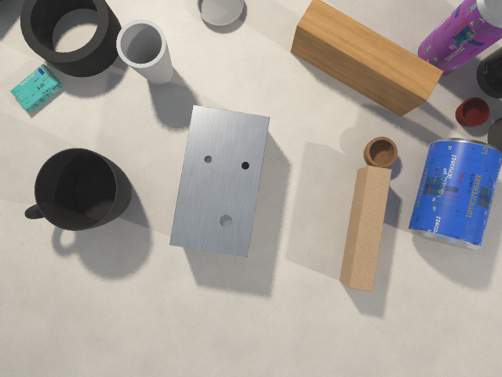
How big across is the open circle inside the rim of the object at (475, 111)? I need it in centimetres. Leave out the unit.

3.0

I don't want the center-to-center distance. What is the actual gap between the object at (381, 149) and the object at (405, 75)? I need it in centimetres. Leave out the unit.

3.7

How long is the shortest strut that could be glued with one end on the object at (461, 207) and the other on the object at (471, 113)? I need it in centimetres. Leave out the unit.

3.3

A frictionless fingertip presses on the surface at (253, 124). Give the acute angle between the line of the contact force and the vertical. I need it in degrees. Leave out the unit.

0

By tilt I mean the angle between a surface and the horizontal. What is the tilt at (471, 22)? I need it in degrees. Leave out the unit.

90

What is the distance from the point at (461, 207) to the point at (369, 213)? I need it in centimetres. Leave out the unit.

9.1

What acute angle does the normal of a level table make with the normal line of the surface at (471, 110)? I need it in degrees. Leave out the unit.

0

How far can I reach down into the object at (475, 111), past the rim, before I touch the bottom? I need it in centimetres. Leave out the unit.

1.3

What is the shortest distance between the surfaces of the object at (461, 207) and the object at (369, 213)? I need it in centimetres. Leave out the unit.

3.4

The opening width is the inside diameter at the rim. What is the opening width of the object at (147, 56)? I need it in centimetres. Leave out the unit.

4.3

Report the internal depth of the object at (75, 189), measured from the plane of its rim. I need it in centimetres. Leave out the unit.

7.3

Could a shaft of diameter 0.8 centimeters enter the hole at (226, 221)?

yes

